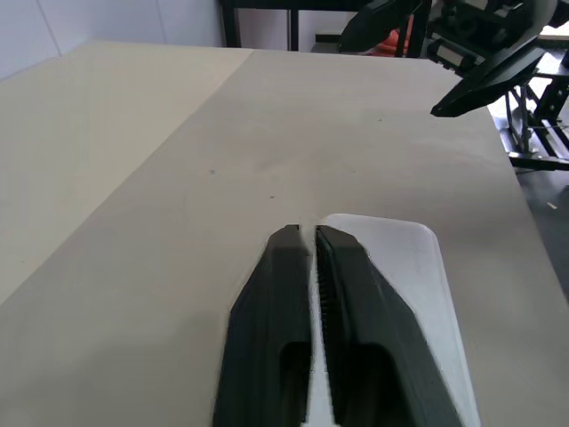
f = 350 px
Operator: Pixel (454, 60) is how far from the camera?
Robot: around 24.9 centimetres
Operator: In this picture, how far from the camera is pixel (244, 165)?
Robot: around 37.9 centimetres
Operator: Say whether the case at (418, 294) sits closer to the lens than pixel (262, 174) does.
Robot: yes
